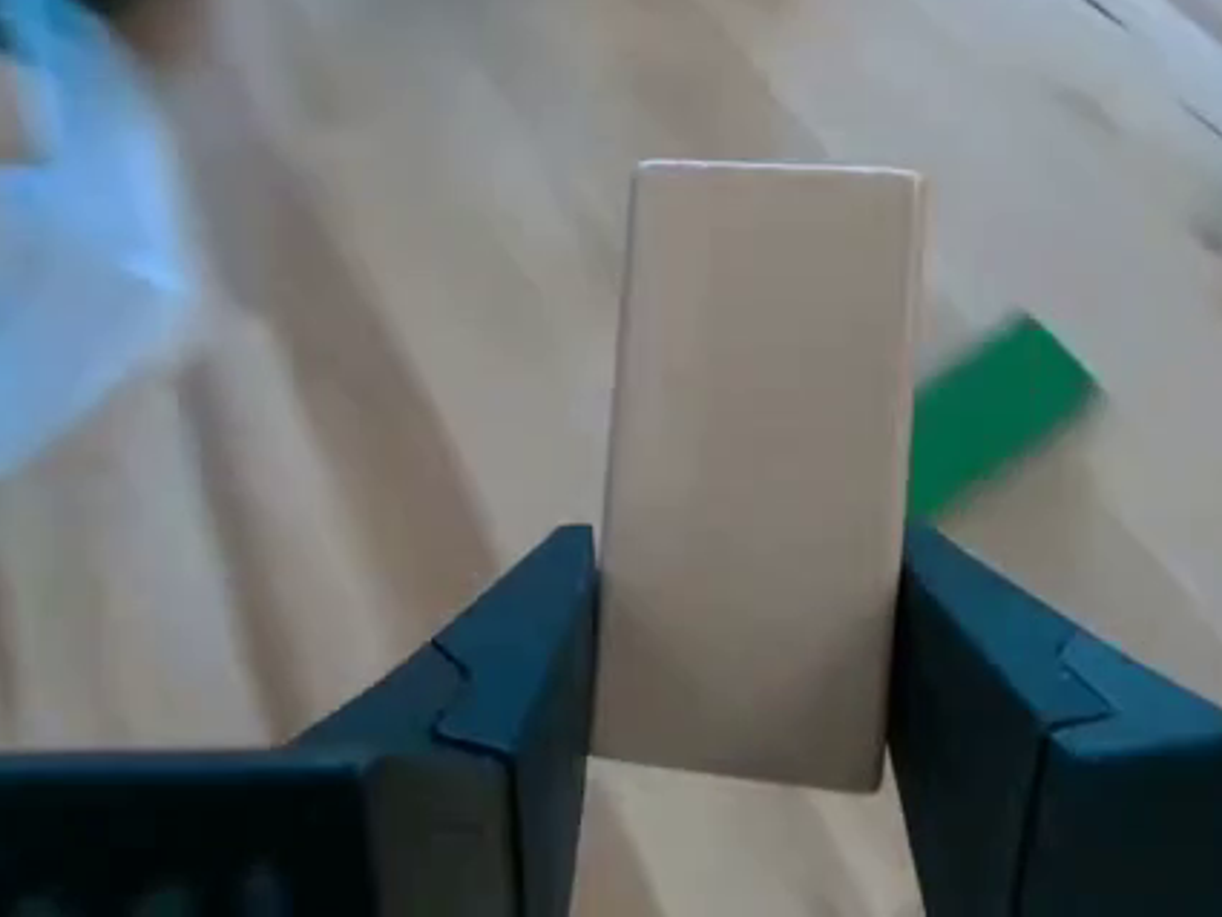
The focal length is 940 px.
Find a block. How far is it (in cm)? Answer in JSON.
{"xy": [766, 366], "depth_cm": 9.4}
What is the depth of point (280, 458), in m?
0.298
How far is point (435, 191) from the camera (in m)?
0.309
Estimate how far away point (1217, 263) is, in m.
0.211
